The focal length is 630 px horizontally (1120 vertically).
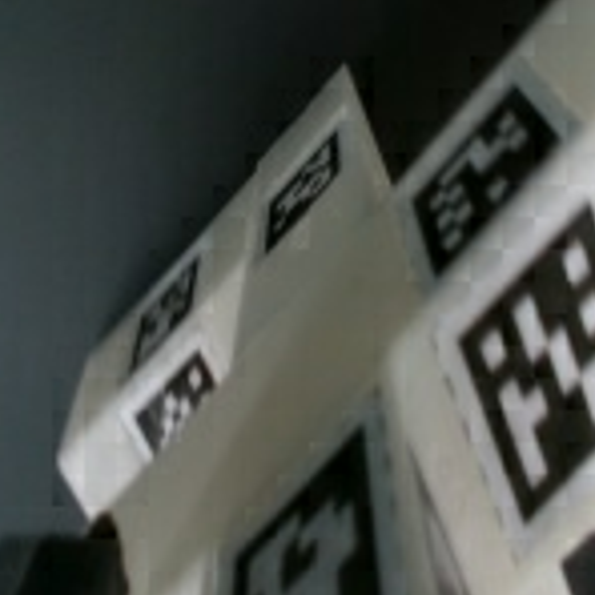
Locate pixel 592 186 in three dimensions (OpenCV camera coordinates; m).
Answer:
(0.038, -0.008, 0.078)

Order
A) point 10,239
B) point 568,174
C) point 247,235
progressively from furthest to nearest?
point 10,239 > point 247,235 > point 568,174

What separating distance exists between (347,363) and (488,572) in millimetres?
27

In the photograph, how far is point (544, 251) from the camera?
8.1 cm

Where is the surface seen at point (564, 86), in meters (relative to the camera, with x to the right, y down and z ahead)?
(0.038, -0.017, 0.086)

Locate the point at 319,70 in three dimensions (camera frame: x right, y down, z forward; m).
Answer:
(0.006, -0.036, 0.176)

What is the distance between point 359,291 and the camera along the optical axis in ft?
0.32

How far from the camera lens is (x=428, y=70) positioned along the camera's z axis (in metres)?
0.18

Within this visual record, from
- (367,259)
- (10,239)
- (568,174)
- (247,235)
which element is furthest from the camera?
(10,239)

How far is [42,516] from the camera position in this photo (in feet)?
0.69

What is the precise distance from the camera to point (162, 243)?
18.9cm

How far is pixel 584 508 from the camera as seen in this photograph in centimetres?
8.9

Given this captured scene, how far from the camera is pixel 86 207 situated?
187 mm

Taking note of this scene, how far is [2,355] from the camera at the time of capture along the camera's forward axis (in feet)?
0.65

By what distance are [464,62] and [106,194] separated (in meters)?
0.10

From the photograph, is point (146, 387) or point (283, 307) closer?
point (283, 307)

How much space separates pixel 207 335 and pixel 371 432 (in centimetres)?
8.9

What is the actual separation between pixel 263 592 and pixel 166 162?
0.393ft

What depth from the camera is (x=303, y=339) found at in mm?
103

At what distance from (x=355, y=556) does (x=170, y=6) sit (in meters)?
0.13

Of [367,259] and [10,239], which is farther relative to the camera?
[10,239]

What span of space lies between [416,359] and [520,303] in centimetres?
1.4

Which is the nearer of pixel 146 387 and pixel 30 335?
pixel 146 387
